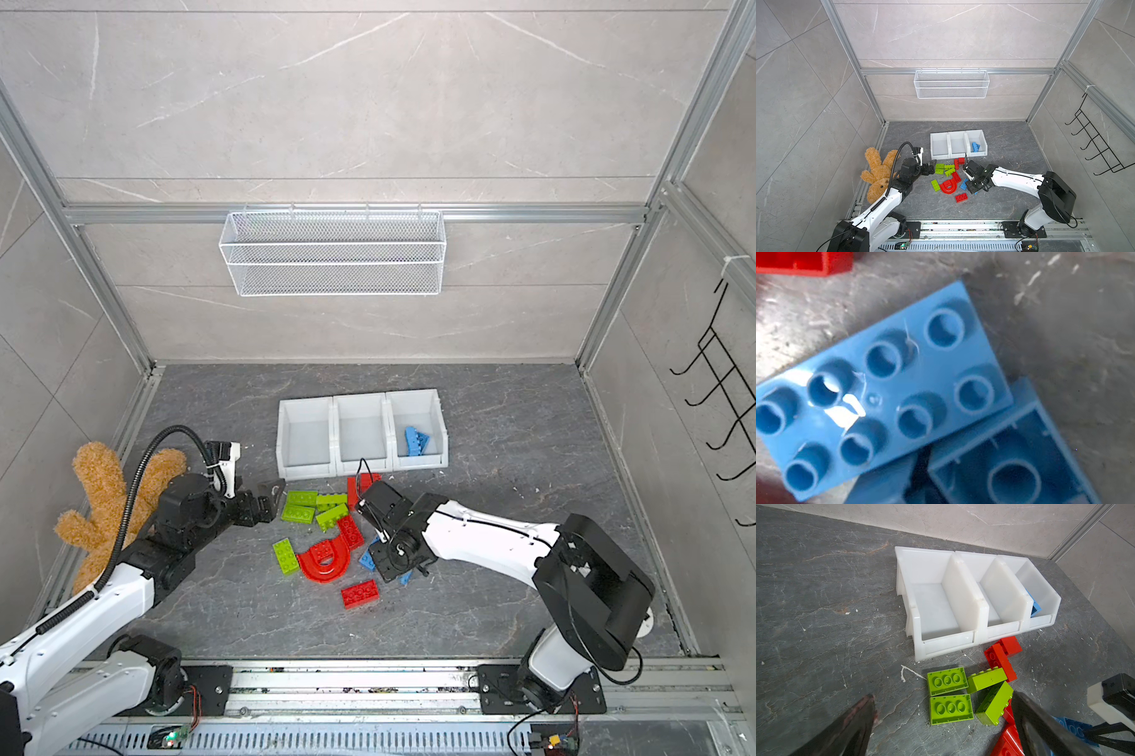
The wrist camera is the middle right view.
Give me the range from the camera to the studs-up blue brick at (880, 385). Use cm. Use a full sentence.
In camera coordinates, the studs-up blue brick at (880, 385) has a depth of 9.3 cm.

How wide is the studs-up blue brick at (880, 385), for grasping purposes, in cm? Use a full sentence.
The breadth of the studs-up blue brick at (880, 385) is about 3.0 cm.

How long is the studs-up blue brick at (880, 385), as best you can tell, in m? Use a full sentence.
The physical length of the studs-up blue brick at (880, 385) comes to roughly 0.062 m.

